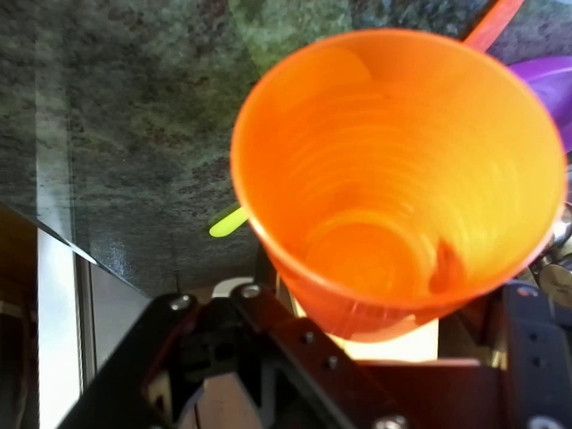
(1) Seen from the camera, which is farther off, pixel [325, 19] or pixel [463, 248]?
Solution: pixel [325, 19]
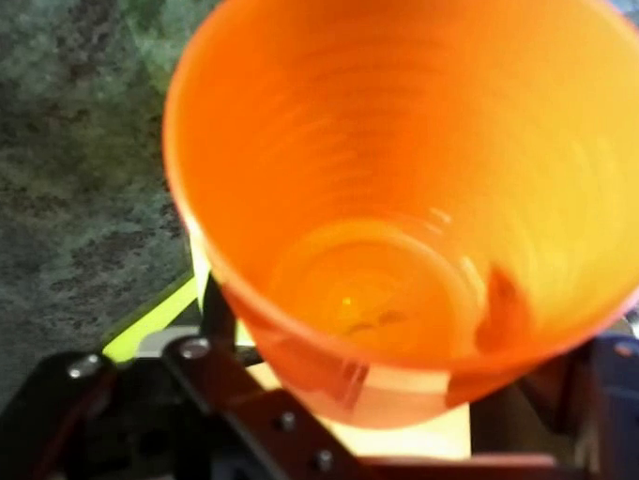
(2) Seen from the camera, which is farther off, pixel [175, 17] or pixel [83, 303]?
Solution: pixel [83, 303]
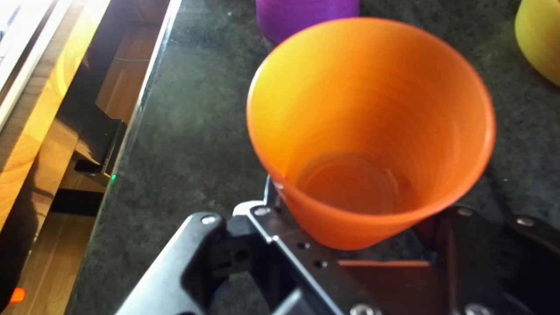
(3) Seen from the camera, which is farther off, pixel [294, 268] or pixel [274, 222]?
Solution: pixel [274, 222]
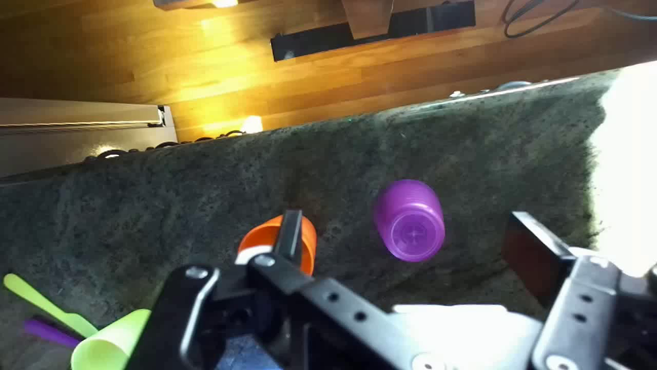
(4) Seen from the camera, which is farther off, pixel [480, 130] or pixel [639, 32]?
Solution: pixel [639, 32]
